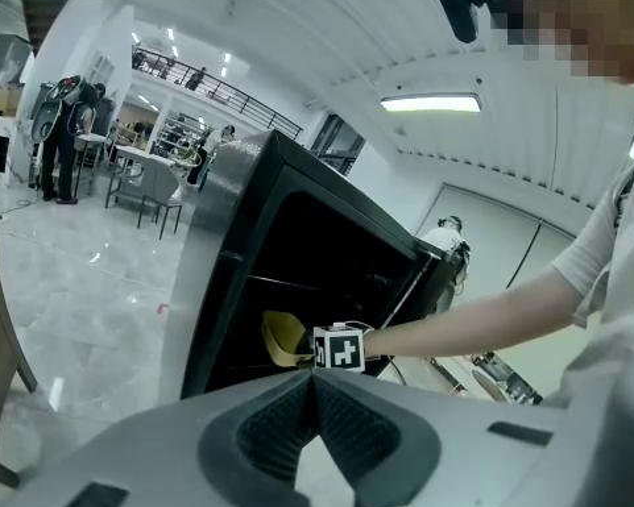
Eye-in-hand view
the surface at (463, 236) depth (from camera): 2722 mm
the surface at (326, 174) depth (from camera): 183 mm
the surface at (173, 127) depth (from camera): 4725 mm
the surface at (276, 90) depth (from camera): 5304 mm
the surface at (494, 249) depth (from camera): 2345 mm
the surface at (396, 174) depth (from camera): 3739 mm
